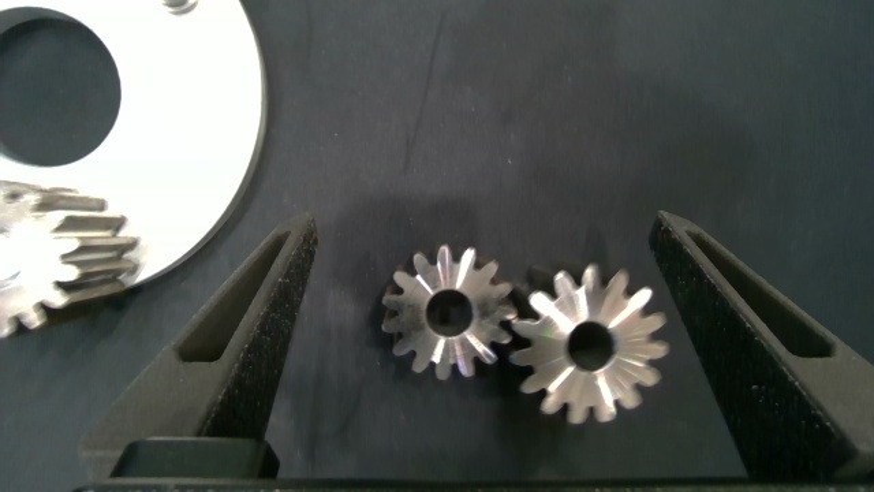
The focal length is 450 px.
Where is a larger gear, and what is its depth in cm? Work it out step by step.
Pixel: (589, 340)
Opposite edges: (584, 275), (592, 409)
Apparent span = √((592 - 584)² + (409 - 275)²) = 134 px
True span ≈ 4.2 cm
Distance from the camera = focal length × true span / apparent span = 450 × 4.2 / 134 = 14.1 cm
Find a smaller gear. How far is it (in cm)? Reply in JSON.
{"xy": [448, 313], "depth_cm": 15.3}
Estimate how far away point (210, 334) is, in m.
0.083
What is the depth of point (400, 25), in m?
0.157
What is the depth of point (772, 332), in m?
0.086
